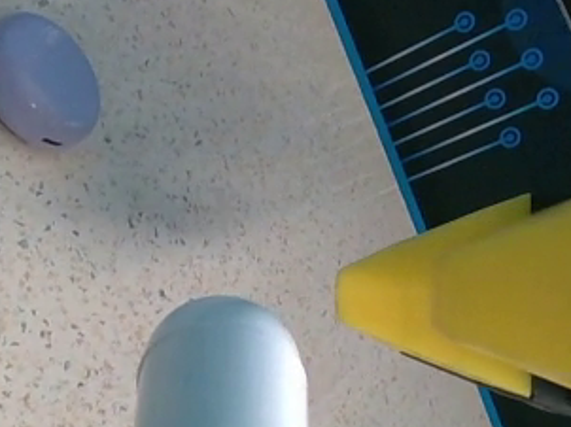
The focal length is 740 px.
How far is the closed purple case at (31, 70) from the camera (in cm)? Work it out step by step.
True size: about 4.9 cm
Edges: (4, 15), (70, 147)
Size in pixels = sqrt((70 - 4)^2 + (147 - 15)^2) = 148 px
Distance from the camera = focal length * true size / size in pixels = 740 * 4.9 / 148 = 24.5 cm
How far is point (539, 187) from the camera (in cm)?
64.1
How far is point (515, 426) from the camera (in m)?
0.681
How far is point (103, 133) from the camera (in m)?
0.305
